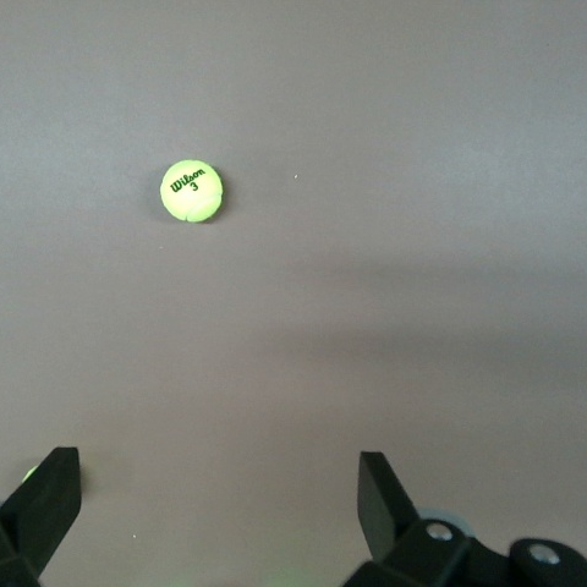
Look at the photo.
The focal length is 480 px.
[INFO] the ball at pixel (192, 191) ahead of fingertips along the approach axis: 360 millimeters
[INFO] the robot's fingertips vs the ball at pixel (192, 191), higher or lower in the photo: lower
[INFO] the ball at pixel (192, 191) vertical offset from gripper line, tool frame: 147 millimeters up
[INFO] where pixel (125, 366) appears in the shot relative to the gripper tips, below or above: above
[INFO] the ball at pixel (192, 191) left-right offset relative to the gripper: 52 millimeters left
